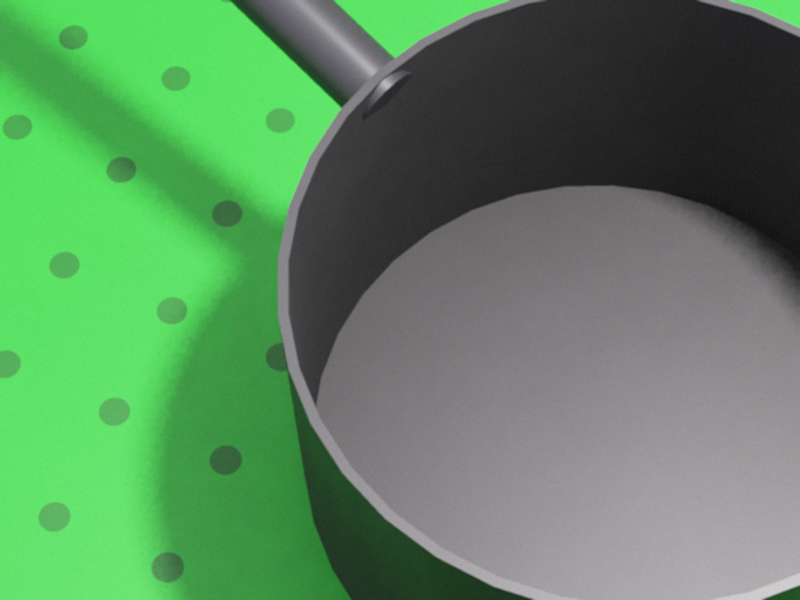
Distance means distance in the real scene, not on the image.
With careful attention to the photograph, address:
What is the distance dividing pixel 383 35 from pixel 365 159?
0.129 meters

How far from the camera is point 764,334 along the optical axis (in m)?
0.811

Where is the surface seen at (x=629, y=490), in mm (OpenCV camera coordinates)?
(73, 61, 786)

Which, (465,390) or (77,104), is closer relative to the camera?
(465,390)

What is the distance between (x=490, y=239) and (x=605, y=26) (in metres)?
0.102

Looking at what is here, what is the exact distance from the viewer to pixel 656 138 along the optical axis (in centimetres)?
80.8

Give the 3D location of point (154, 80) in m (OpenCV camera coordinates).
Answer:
(-0.086, -0.077, 0.862)

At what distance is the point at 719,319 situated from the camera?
0.814m

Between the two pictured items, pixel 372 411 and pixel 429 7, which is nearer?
pixel 372 411

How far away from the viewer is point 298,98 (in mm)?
858

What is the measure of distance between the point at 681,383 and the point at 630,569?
6.7cm

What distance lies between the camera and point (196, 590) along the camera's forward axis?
77.6cm

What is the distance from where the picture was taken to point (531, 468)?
79.0 centimetres

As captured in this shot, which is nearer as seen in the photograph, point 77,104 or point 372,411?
point 372,411

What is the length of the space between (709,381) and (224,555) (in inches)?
6.56

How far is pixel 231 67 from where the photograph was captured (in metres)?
0.864

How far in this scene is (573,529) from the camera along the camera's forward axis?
0.780 metres

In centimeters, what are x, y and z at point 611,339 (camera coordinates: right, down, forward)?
(6.9, 1.3, 81.1)

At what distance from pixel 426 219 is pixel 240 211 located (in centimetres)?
6.6

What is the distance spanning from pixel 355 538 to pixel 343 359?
0.364 feet

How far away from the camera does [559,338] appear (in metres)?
0.811
